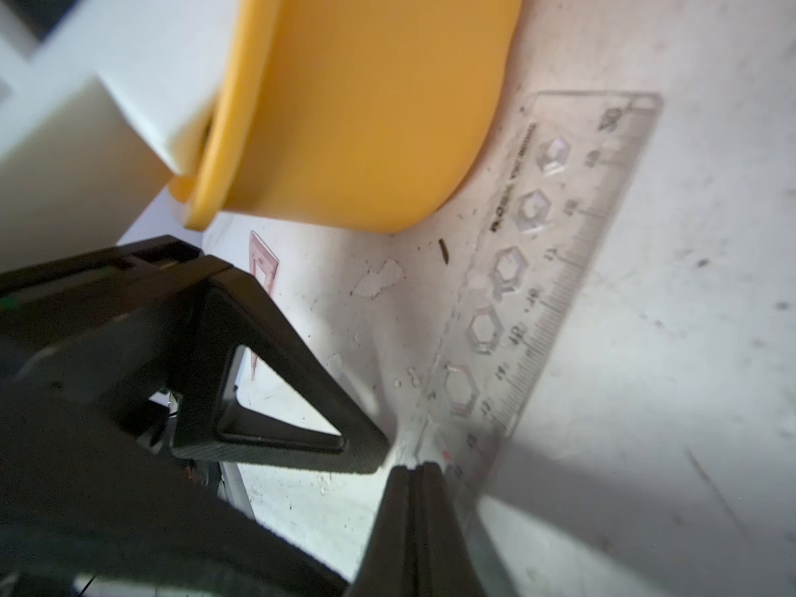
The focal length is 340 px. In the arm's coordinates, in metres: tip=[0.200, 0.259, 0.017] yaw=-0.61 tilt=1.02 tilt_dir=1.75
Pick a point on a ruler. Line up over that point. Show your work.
Ruler: at (569, 168)
Where the gripper would land: (415, 483)
Error right in the image ≈ 0.046 m
Error up in the image ≈ 0.074 m
Image right, in the arm's axes = (cos(yaw), sin(yaw)) = (cos(-0.61), sin(-0.61)) = (0.820, -0.573)
Image up, in the arm's axes = (-sin(yaw), cos(yaw)) = (0.573, 0.820)
Move = error right × image right + error up × image up = 0.046 × (0.820, -0.573) + 0.074 × (0.573, 0.820) = (0.080, 0.034) m
Goal = tip + move = (0.200, 0.259) + (0.080, 0.034) = (0.280, 0.293) m
Length of the move = √(0.080² + 0.034²) = 0.087 m
Lined up to begin with (within 0.02 m)? 0.087 ≥ 0.02, so no
